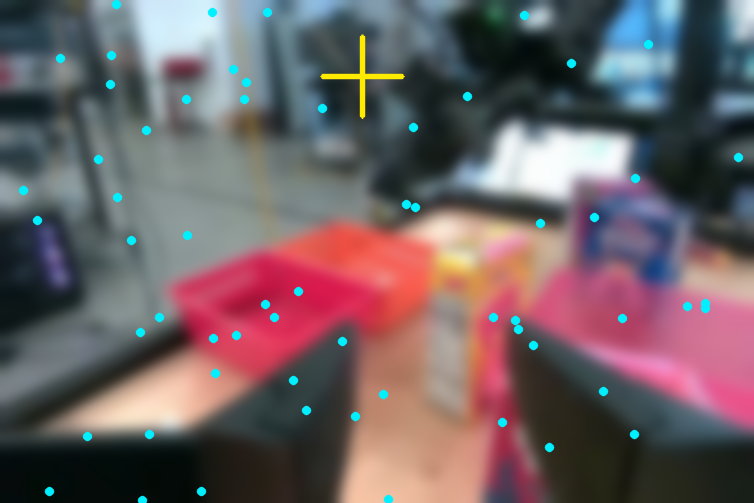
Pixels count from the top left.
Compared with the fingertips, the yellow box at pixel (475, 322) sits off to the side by four centimetres to the right.
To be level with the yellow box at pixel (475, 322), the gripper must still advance sixteen centimetres.
